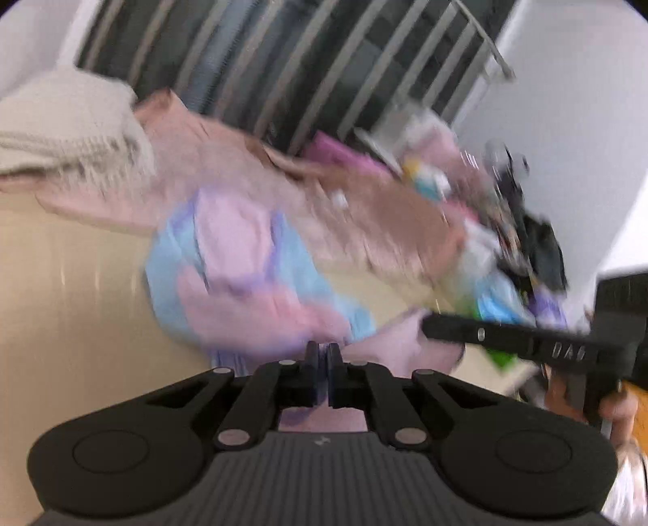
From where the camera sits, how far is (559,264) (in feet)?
2.44

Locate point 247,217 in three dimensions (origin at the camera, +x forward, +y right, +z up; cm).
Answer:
(43.4, -11.2, 8.5)

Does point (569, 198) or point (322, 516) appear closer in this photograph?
point (322, 516)

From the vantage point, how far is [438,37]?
0.80 metres

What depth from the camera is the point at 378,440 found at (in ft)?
0.19

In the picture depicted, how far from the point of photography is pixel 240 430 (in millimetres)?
61

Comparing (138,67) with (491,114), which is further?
(491,114)

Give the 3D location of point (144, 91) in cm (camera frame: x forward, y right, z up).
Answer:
(58.4, -46.8, 48.1)

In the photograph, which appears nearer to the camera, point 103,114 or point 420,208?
point 103,114

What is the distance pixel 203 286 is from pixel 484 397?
256mm

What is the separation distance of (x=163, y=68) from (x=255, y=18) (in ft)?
0.93

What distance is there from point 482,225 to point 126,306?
0.65 metres

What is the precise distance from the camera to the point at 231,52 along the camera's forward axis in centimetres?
63.7

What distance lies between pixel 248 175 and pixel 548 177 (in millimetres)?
1085

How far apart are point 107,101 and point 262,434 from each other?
0.49 m

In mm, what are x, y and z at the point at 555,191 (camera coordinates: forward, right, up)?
(878, 883, 322)

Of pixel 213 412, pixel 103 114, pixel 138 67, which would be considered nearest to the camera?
pixel 213 412

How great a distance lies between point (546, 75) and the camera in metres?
0.84

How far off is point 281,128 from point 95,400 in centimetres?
95.5

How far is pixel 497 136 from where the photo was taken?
1.05 metres

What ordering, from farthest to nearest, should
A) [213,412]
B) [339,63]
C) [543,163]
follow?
[543,163] → [339,63] → [213,412]

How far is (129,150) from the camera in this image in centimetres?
32.9

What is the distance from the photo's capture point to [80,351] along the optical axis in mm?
157
